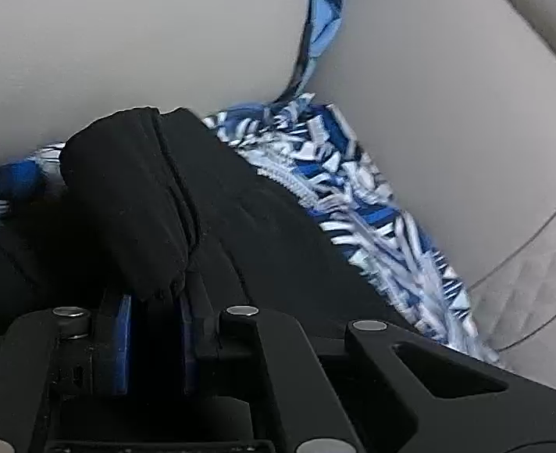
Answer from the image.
Question: How far is it from point (128, 88) over to point (171, 1), in cm? Tell me briefly.
Answer: Looks like 5.2 centimetres.

Question: Which one is closer up, point (412, 87) or point (36, 174)? Tell me briefly.
Answer: Point (36, 174).

Question: How big is the depth gap between point (266, 4) and point (35, 134), in cm? Tell me briefly.
Answer: 19.1 centimetres more distance.

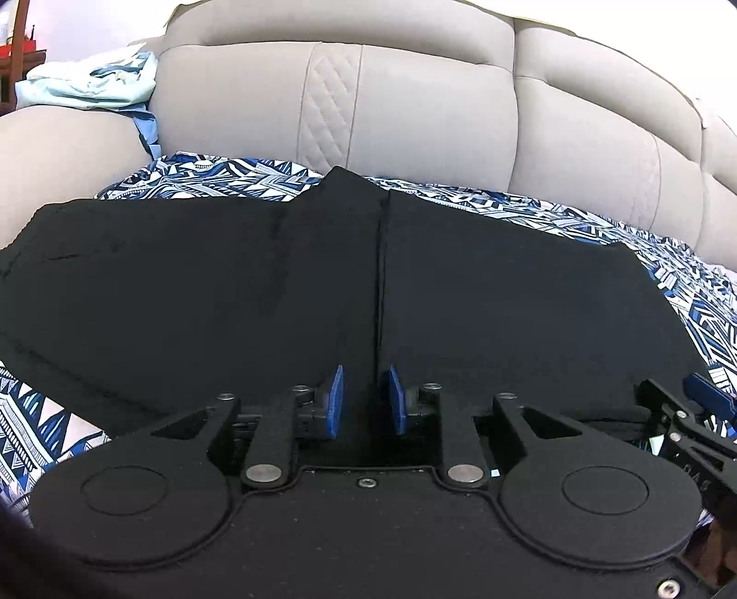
Question: How far is it from point (344, 296) over to point (73, 315), in cm? Tell me briefly.
Answer: Looks like 18.9 centimetres.

Question: Which one is closer up, point (641, 133) or point (551, 217)? Tell me briefly.
Answer: Point (551, 217).

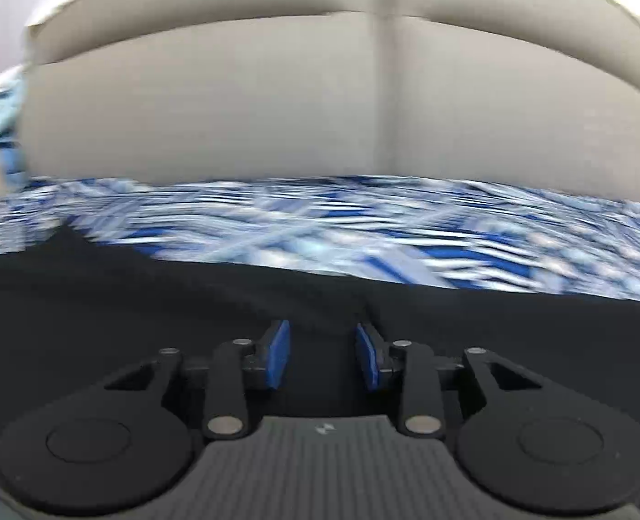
Question: How far is it from point (201, 9) over to point (522, 431), in cm? Tell me briefly.
Answer: Looks like 59.6 centimetres.

Question: Which one is closer up, point (557, 279) or point (523, 26)? Tell me briefly.
Answer: Point (557, 279).

